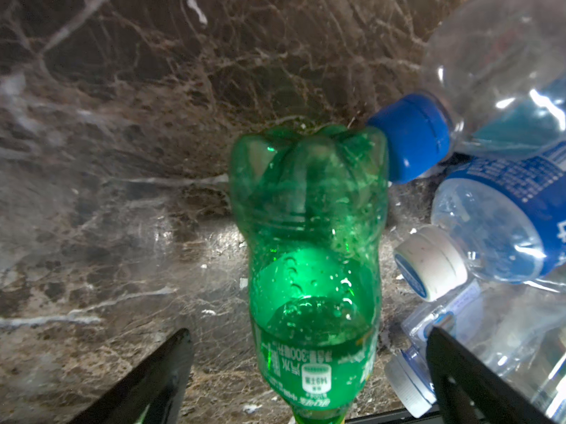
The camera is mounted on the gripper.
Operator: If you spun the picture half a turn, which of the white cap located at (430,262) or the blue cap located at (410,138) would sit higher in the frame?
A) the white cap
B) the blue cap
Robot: A
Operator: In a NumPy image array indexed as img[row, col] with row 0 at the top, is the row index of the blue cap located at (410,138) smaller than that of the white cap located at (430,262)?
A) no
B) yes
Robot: B
